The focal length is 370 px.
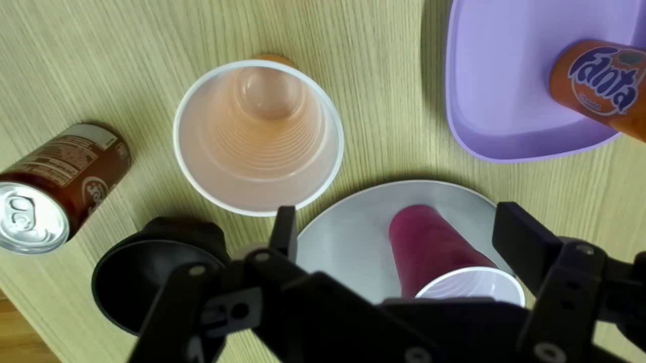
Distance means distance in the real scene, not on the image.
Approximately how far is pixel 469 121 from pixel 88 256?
392mm

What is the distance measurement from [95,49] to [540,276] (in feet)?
1.057

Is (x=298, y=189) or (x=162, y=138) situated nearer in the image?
(x=298, y=189)

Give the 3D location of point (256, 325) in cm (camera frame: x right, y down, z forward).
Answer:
(-2.1, 4.5, 11.1)

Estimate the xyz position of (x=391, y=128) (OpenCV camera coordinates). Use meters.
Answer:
(0.058, -0.044, 0.332)

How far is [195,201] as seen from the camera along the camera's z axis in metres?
0.350

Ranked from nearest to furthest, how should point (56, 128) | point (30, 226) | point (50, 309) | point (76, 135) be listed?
1. point (30, 226)
2. point (76, 135)
3. point (56, 128)
4. point (50, 309)

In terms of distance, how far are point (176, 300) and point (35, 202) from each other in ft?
0.628

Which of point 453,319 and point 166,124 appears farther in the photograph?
point 166,124

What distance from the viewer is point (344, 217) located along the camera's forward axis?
1.205 ft

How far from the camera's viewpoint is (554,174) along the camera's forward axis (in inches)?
14.62

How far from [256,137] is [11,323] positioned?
162.4 cm

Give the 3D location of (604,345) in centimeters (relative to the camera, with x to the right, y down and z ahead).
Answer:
(38.3, 23.2, 50.8)

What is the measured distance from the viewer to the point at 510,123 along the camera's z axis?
338 millimetres

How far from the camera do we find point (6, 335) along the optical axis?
1371mm

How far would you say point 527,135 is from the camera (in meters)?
0.342

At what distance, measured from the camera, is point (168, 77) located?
0.969 ft

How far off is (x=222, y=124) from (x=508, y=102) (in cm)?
24.7

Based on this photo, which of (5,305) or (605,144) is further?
(5,305)

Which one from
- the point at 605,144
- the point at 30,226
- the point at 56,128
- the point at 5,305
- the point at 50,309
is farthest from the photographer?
the point at 5,305

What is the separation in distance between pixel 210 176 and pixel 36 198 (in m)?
0.106

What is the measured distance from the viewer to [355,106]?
32.0cm

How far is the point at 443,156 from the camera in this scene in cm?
35.1
